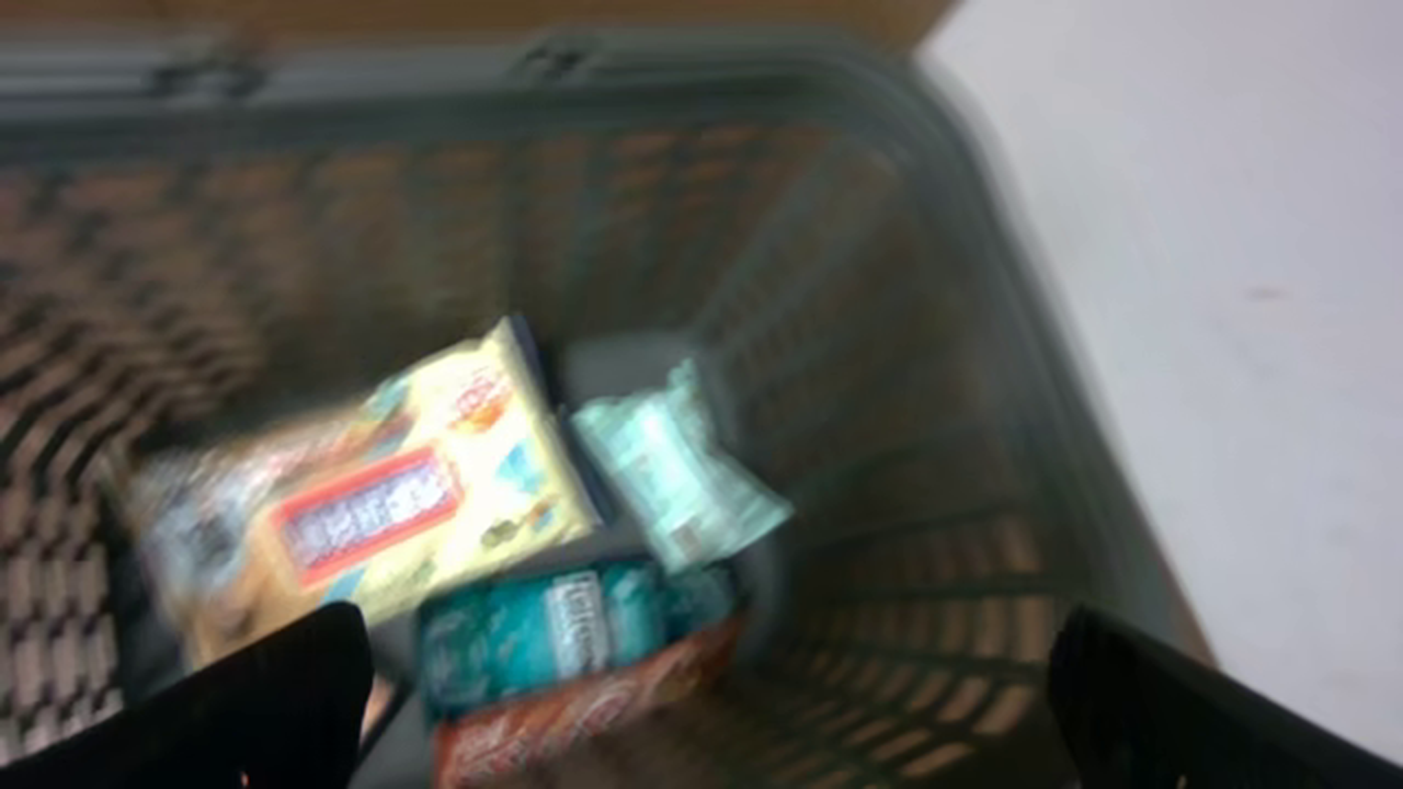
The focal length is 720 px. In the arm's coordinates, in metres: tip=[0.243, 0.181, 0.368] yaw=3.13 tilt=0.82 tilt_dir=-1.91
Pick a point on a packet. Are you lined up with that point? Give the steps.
Packet: at (373, 502)
Where the gripper would land if lowered straight down: (508, 624)
Error right in the image ≈ -0.076 m
Error up in the image ≈ 0.059 m
Image right, in the arm's axes = (cos(yaw), sin(yaw)) = (cos(3.13), sin(3.13)) = (-1.000, 0.012)
Image up, in the arm's axes = (-sin(yaw), cos(yaw)) = (-0.012, -1.000)
Move = error right × image right + error up × image up = -0.076 × (-1.000, 0.012) + 0.059 × (-0.012, -1.000) = (0.075, -0.060) m
Target = tip + move = (0.243, 0.181) + (0.075, -0.060) = (0.318, 0.121) m
Length of the move = √(0.075² + (-0.060)²) = 0.096 m
Lined up (within 0.02 m)? 0.096 ≥ 0.02, so no
